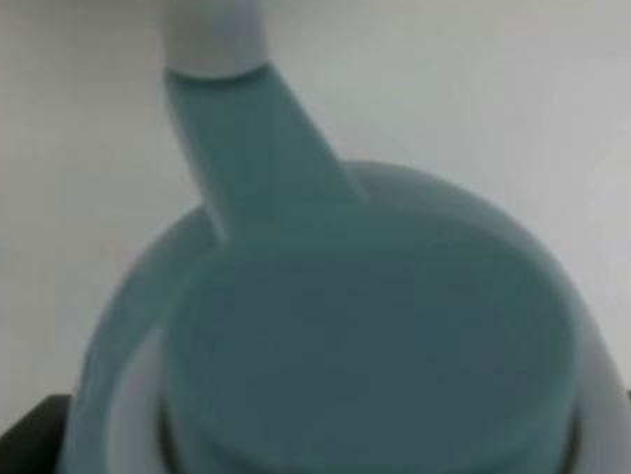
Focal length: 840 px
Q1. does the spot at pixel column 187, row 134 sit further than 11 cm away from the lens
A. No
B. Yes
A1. B.

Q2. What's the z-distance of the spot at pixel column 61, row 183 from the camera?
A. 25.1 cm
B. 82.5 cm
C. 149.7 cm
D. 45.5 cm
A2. A.

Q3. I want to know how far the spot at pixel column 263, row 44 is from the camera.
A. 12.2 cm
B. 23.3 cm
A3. B.

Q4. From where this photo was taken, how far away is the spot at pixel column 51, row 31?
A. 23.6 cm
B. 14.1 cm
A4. A.

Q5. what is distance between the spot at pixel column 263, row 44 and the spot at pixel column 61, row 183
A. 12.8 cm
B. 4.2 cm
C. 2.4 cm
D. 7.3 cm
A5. D.

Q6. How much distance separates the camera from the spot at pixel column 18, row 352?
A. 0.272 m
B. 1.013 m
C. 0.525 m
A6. A.

